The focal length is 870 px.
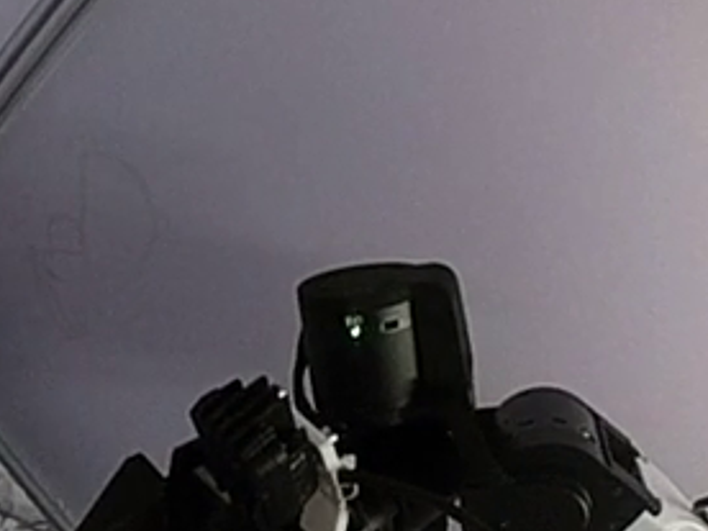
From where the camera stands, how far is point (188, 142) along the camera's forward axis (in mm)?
703

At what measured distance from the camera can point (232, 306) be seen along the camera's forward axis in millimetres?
711

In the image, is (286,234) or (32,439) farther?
(32,439)

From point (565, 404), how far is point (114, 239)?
474 mm

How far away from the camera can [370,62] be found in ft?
2.157

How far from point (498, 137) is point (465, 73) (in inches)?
2.15

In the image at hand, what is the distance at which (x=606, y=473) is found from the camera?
13.43 inches

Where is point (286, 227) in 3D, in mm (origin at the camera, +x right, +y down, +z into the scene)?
(-54, -31, 690)

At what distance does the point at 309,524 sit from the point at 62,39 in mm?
562

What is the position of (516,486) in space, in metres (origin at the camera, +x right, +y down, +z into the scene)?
(0.067, 0.089, 0.341)

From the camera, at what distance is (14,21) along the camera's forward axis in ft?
2.235

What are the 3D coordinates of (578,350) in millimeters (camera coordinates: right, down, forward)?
(171, 64, 643)

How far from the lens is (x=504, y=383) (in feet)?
2.164

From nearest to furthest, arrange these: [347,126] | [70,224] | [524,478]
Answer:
1. [524,478]
2. [347,126]
3. [70,224]

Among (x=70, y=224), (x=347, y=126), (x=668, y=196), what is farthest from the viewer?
(x=70, y=224)

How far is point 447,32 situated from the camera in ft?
2.099

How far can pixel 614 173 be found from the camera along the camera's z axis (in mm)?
621

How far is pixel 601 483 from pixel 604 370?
12.18 inches

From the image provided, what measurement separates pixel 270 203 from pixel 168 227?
9.4 cm

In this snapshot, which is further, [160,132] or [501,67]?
[160,132]

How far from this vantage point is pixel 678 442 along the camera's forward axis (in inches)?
24.80

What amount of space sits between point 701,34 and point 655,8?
1.54 inches
